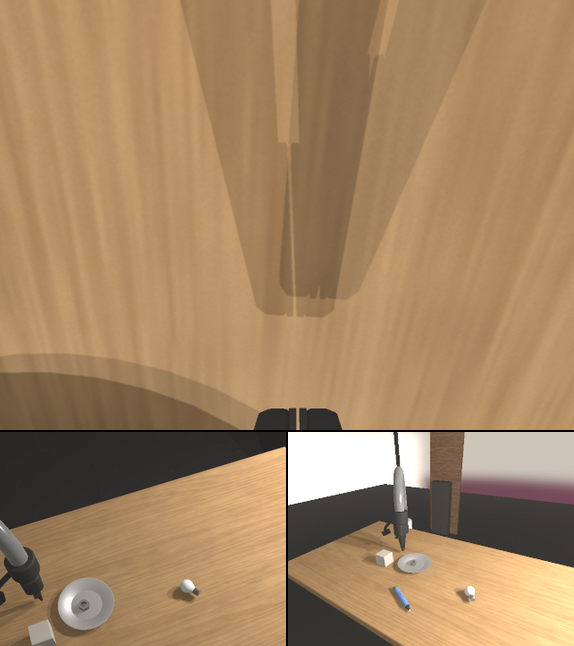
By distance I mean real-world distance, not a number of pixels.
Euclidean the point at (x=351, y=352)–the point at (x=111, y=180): 0.068 m
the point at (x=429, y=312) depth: 0.101 m
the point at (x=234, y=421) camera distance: 0.122 m
